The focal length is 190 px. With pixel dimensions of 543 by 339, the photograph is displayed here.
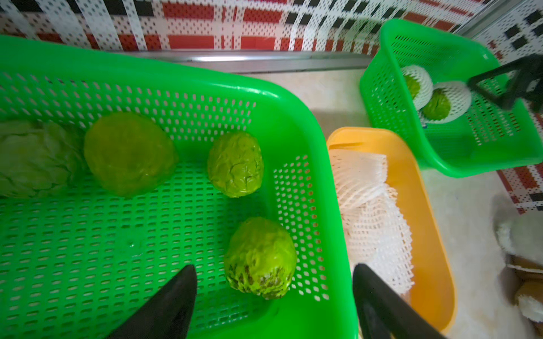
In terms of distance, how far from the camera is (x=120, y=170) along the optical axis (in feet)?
0.50

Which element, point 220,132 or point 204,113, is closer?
point 204,113

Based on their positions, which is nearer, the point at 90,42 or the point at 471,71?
the point at 90,42

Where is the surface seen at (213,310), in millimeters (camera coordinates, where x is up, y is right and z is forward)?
(-141, -65, 200)

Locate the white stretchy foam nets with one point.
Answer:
(372, 223)

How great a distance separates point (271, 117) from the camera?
20.9 centimetres

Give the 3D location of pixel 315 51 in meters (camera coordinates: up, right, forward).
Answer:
(0.233, 0.088, 0.408)

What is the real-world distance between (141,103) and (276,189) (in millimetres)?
163

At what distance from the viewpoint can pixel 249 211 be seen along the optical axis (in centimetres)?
24.1

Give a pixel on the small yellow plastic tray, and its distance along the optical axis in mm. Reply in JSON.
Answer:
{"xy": [426, 206], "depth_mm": 270}

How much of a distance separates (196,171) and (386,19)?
485mm

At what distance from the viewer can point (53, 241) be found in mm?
172

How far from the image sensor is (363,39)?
1.435 ft

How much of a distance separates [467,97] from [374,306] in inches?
18.91

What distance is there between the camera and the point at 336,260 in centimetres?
16.6

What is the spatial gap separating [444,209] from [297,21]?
44.1 centimetres

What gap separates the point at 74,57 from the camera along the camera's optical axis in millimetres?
136

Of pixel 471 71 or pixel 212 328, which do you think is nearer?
pixel 212 328

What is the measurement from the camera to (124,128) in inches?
6.14
